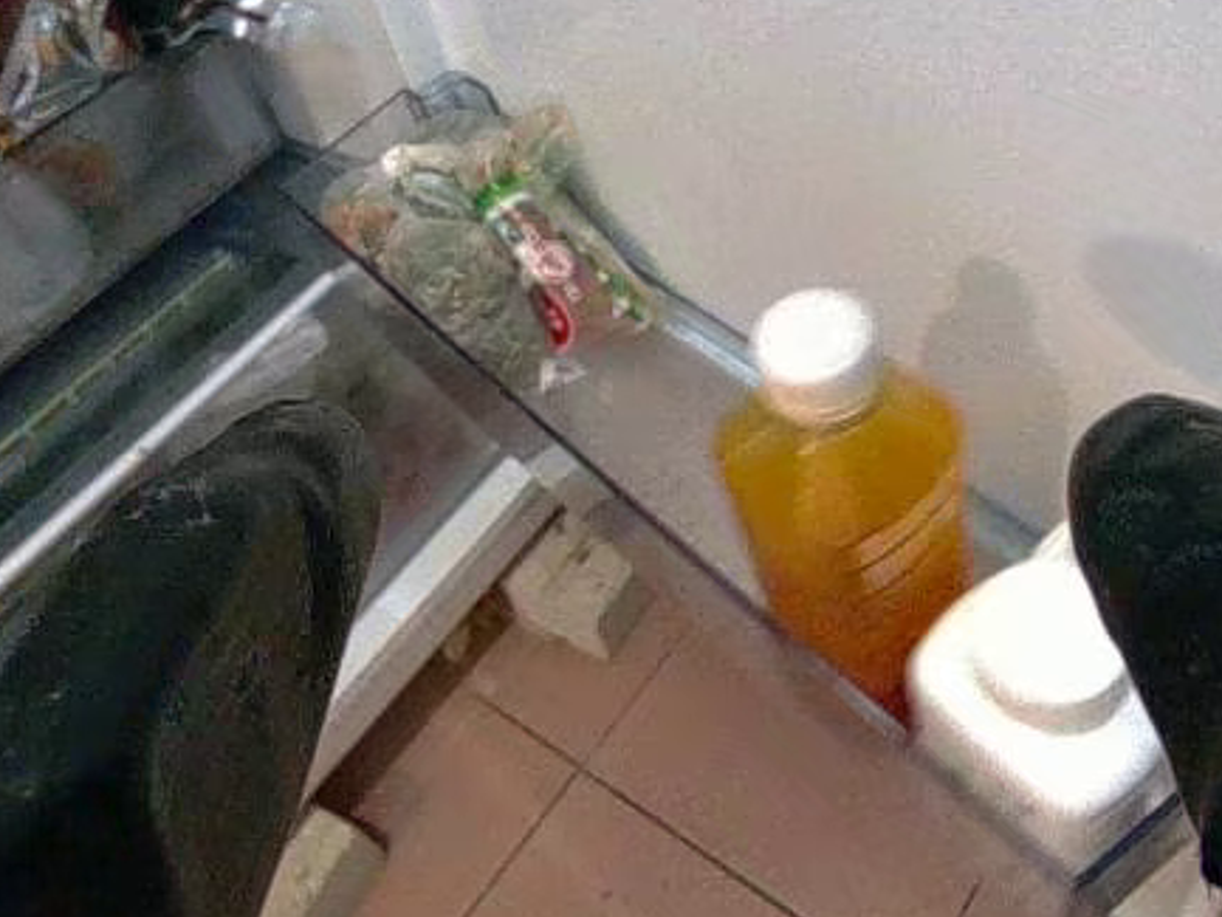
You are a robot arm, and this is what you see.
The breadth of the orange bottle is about 2.5 inches.
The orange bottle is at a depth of 11.6 inches.
